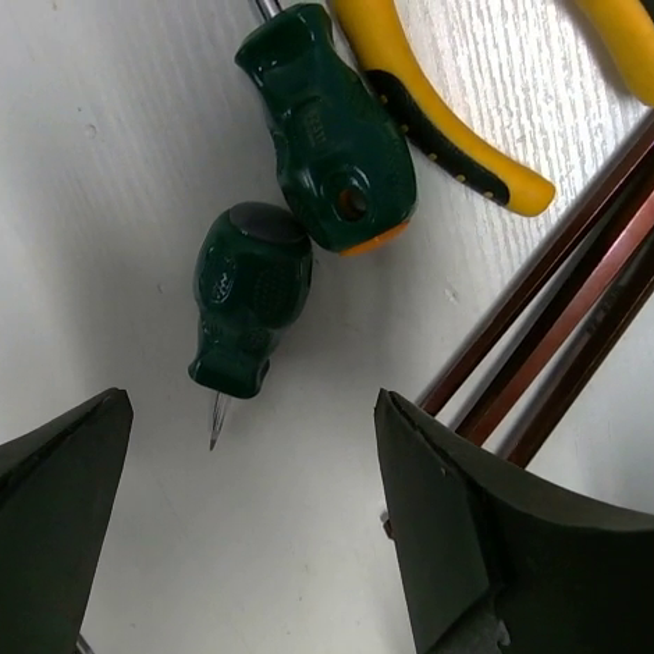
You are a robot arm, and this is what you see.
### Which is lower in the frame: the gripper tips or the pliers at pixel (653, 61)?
The gripper tips are lower in the frame.

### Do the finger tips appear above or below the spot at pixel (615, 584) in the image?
In the image, the finger tips are above the spot at pixel (615, 584).

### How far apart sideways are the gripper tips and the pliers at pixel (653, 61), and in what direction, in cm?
Something like 9.4 cm to the right.

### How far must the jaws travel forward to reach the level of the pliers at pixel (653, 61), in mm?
I'd say 48 mm.

